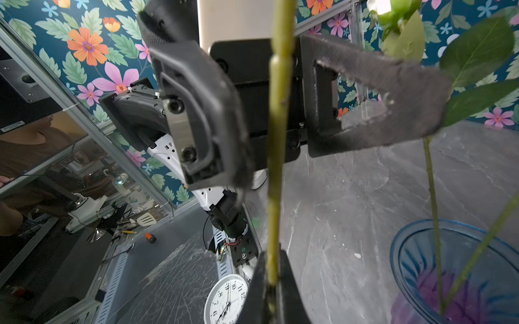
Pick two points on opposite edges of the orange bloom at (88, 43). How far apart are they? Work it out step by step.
True span ~ 8.7 cm
Edges: (80, 61), (94, 33)
Apparent span = sqrt((94 - 80)**2 + (61 - 33)**2) = 31 px
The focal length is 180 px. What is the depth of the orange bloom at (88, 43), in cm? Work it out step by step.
Distance from the camera = focal length * true span / apparent span = 180 * 8.7 / 31 = 50.5 cm
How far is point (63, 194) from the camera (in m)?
0.906
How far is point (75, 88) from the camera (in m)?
0.551
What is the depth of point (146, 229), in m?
0.784
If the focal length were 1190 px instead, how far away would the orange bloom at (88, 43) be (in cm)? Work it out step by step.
Distance from the camera = focal length * true span / apparent span = 1190 * 8.7 / 31 = 334.0 cm
